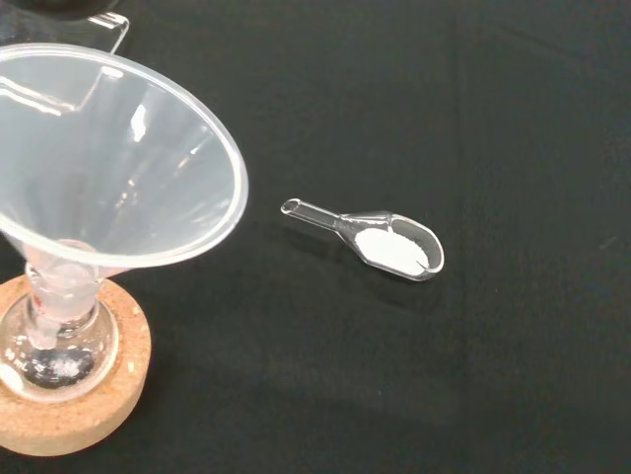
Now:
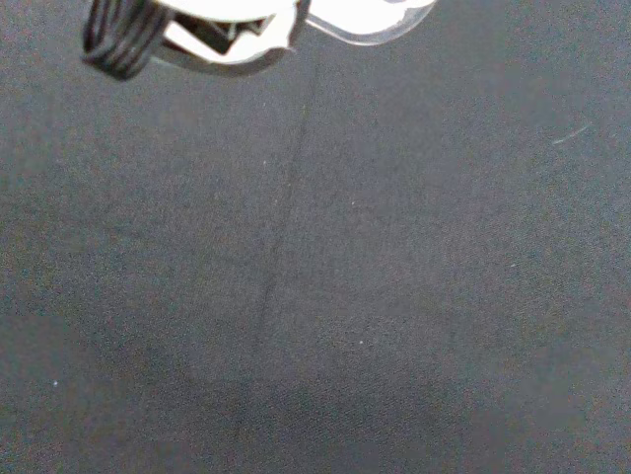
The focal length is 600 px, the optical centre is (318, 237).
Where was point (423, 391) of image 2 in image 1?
[555, 397]
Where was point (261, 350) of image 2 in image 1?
[469, 374]
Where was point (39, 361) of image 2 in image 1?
[368, 380]
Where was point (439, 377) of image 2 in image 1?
[562, 390]
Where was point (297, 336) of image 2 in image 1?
[485, 366]
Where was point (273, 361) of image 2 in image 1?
[476, 381]
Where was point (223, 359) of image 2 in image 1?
[451, 380]
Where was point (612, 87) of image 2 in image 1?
out of view
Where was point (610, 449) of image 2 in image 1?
out of view
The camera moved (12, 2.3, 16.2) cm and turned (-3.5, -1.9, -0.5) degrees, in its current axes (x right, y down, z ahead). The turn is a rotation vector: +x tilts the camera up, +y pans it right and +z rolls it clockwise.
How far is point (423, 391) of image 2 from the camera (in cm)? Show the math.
Same point in image 1: (555, 397)
Lens distortion: small
Corrected for the turn = (555, 397) rotated by (3.5, 1.9, 0.5) degrees = (573, 362)
Disparity in x = 573 − 423 = 150 px
Pixels from centre = 573 − 318 = 255 px
Depth = (focal length × move right − pixels from centre × move ahead) ÷ disparity = (600 × 12 − 255 × 16.2) ÷ 150 = (7200 − 4131) ÷ 150 = 3069 ÷ 150 = 20.5 cm
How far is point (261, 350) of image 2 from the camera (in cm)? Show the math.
Same point in image 1: (469, 374)
Lens distortion: small
Corrected for the turn = (469, 374) rotated by (3.5, 1.9, 0.5) degrees = (487, 338)
Disparity in x = 487 − 261 = 226 px
Pixels from centre = 487 − 318 = 169 px
Depth = (focal length × move right − pixels from centre × move ahead) ÷ disparity = (600 × 12 − 169 × 16.2) ÷ 226 = (7200 − 2737.8) ÷ 226 = 4462.2 ÷ 226 = 19.7 cm
